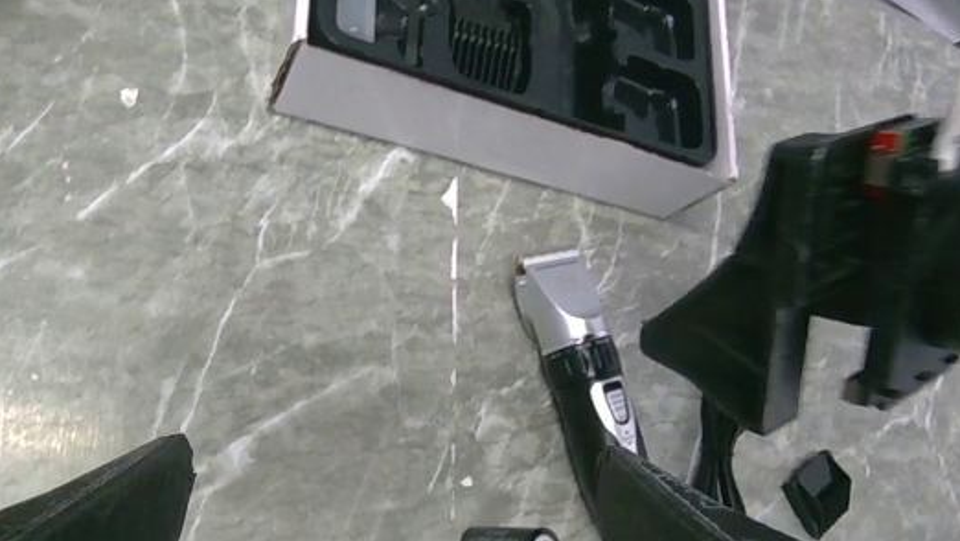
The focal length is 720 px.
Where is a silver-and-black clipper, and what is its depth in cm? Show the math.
Position in the image: (556, 293)
Edges: (550, 392), (621, 367)
Span in the image = sqrt((621 - 550)^2 + (392 - 367)^2) = 75 px
True span: about 4.1 cm
Distance = focal length * true span / span in the image = 720 * 4.1 / 75 = 39.4 cm
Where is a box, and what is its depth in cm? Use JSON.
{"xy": [547, 83], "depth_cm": 39.2}
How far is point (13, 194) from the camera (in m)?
0.320
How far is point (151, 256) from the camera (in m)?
0.340
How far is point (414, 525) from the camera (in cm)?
36.7
